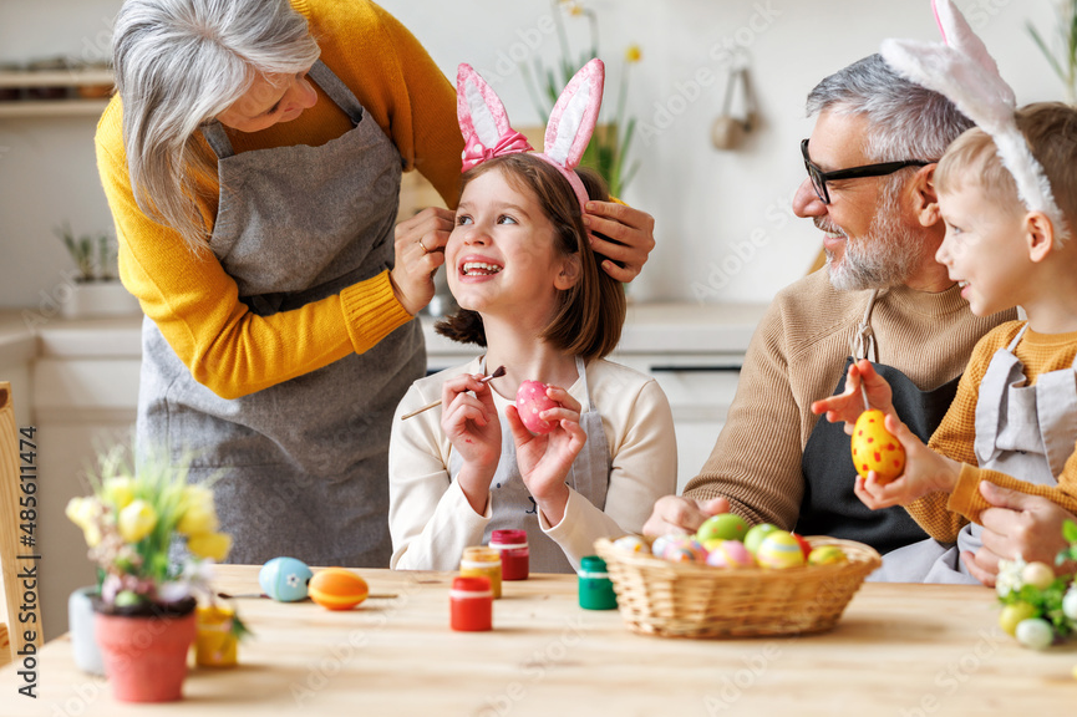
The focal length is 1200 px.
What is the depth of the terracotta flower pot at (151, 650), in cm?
94.1
